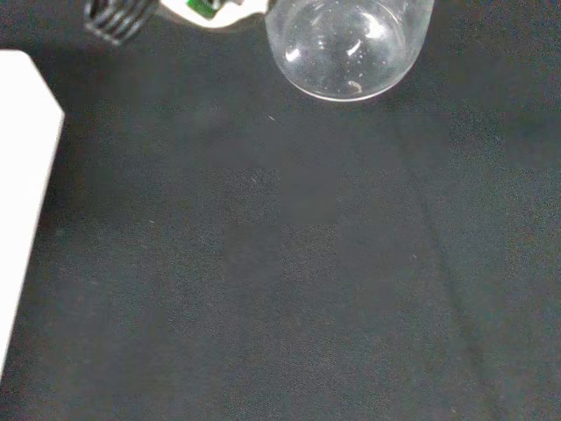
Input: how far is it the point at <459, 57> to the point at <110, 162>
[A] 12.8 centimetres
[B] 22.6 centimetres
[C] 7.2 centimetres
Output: B
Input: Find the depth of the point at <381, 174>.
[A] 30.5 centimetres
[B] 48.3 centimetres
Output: A
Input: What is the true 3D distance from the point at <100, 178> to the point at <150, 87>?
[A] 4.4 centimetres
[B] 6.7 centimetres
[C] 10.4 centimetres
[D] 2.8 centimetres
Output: B
